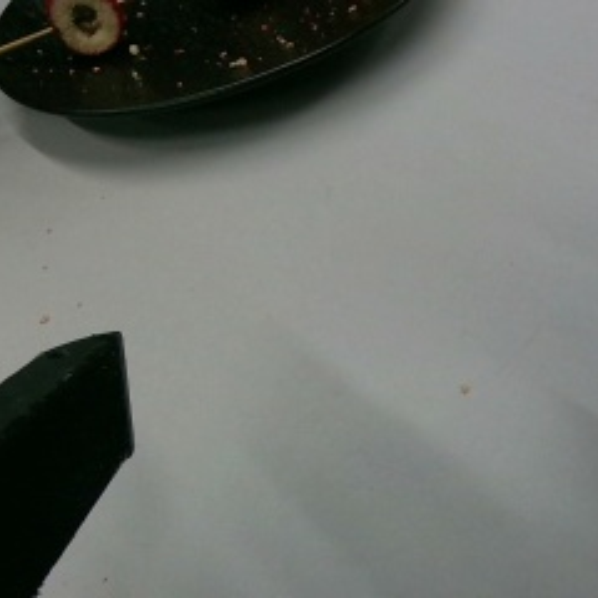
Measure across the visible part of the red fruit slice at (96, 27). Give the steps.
True size ≈ 2.7 cm
Opposite edges: (53, 27), (123, 27)
Apparent size = 123 - 53 = 70 px
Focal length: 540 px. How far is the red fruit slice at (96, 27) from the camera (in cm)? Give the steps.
Depth = focal length * true size / apparent size = 540 * 2.7 / 70 = 20.8 cm
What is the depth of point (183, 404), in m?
0.136
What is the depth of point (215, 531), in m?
0.116
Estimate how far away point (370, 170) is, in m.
0.173
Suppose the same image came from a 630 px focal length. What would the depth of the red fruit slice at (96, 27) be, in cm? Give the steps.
Depth = focal length * true size / apparent size = 630 * 2.7 / 70 = 24.3 cm
